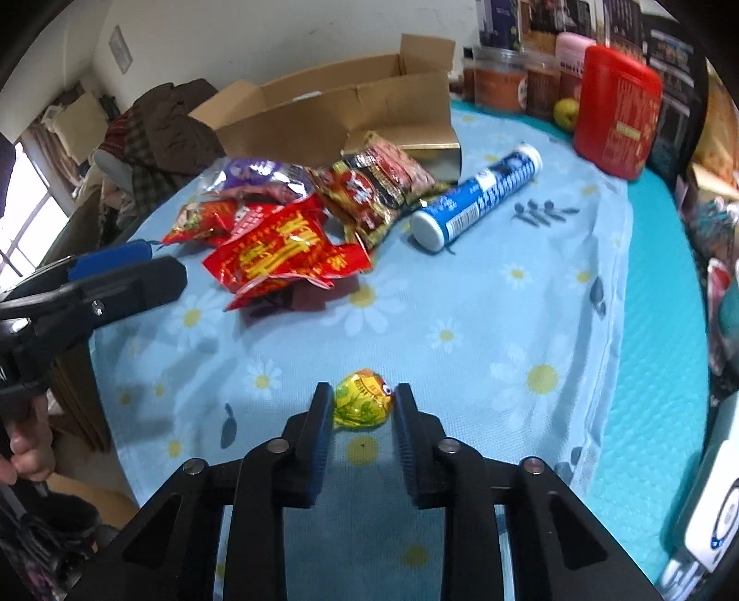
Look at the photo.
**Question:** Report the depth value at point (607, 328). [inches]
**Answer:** approx. 4.4 in

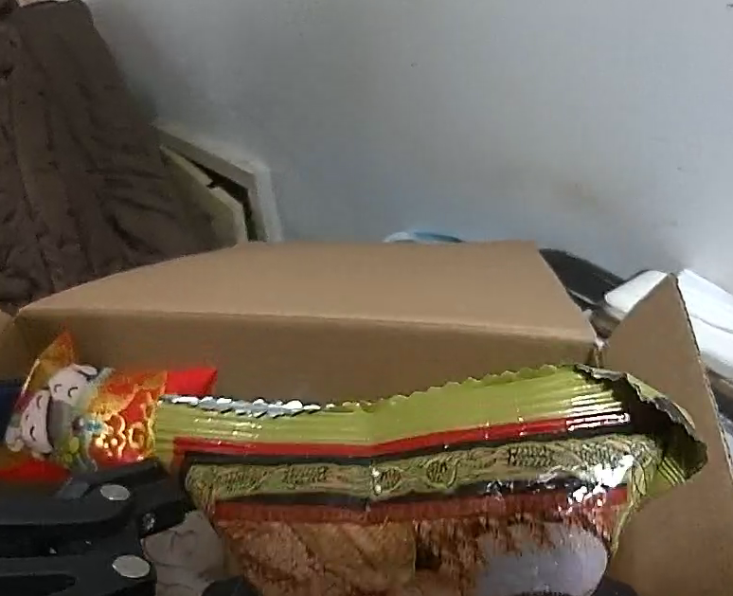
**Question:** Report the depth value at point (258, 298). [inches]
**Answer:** approx. 8.8 in

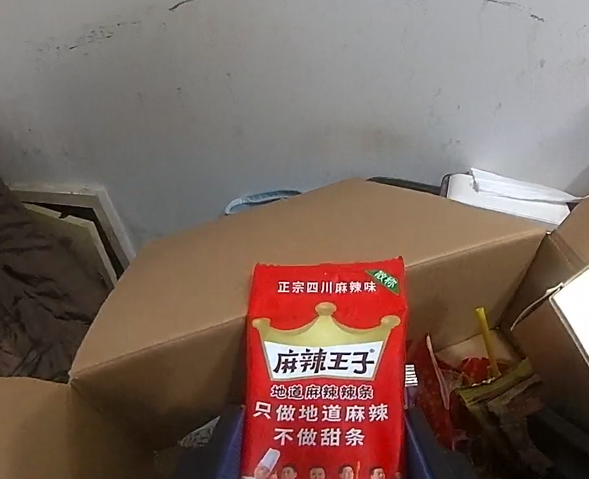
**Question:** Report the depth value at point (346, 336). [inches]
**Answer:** approx. 4.9 in

